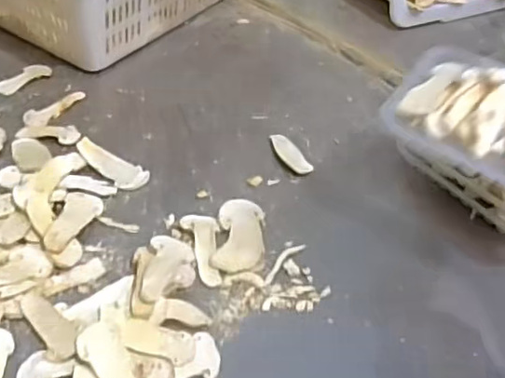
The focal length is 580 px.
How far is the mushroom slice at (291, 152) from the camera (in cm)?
66.1
